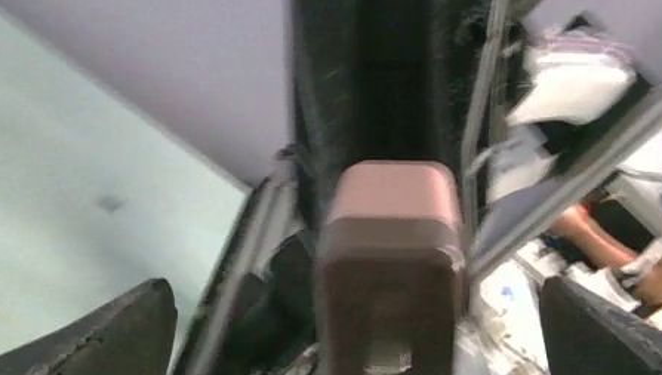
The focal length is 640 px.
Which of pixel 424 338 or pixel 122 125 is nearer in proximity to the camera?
pixel 424 338

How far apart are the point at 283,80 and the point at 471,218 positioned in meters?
0.619

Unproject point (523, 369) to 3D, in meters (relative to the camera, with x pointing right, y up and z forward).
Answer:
(0.292, -0.276, 0.936)

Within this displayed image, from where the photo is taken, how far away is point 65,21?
30.94 inches

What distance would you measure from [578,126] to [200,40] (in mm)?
463

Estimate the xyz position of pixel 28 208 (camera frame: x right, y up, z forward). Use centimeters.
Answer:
(-25.7, -1.8, 55.6)

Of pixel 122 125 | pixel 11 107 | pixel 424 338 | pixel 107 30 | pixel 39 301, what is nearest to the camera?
pixel 424 338

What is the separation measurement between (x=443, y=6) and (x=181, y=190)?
1.893 feet

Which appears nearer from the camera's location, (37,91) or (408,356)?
(408,356)

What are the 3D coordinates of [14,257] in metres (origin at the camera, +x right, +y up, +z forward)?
(-0.246, -0.055, 0.507)

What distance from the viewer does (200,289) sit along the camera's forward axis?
625 mm

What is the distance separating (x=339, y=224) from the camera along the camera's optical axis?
122 mm

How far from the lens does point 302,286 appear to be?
51.1 cm

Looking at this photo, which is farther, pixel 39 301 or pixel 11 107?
pixel 11 107

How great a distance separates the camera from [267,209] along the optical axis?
0.815 meters

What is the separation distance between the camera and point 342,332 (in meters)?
0.120

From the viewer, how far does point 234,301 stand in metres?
0.623

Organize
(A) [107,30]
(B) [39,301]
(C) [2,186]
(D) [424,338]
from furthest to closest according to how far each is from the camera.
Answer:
(A) [107,30]
(C) [2,186]
(B) [39,301]
(D) [424,338]

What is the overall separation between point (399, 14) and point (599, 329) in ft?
0.386

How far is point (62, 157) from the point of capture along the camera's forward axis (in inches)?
24.89

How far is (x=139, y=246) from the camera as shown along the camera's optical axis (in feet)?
2.008

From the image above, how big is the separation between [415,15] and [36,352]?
14.0cm

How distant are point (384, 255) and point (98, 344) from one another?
0.051 m
